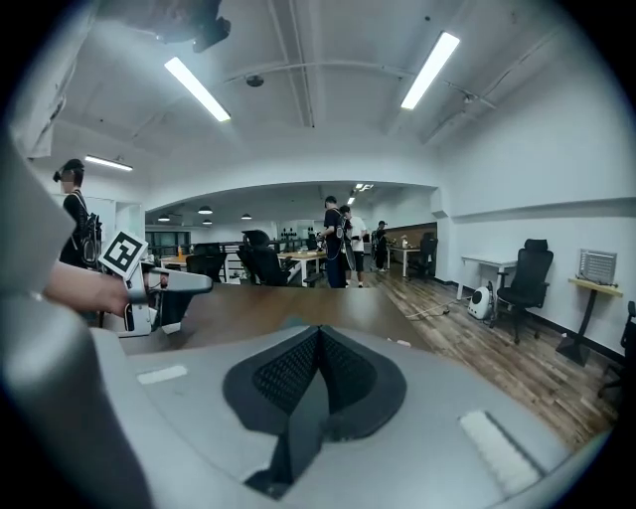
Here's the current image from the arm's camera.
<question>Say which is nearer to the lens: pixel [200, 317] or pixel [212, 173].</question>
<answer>pixel [200, 317]</answer>
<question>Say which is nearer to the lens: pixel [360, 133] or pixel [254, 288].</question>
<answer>pixel [254, 288]</answer>
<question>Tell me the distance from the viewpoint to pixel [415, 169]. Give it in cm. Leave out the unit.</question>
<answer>243</answer>
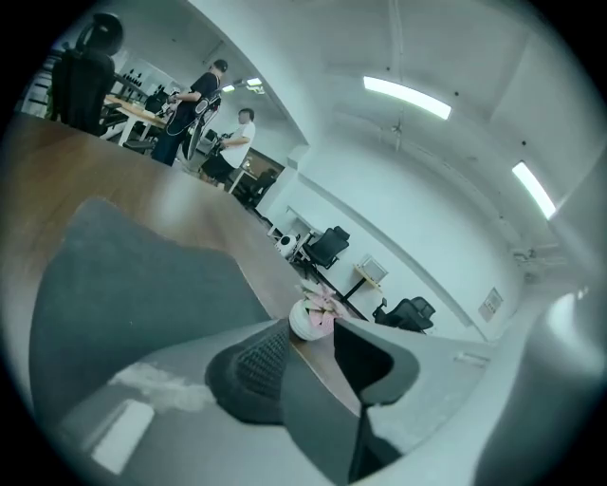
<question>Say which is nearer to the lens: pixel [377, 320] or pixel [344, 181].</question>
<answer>pixel [377, 320]</answer>
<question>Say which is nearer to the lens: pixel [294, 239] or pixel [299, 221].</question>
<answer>pixel [294, 239]</answer>
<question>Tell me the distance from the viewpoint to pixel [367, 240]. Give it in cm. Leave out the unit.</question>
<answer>246</answer>
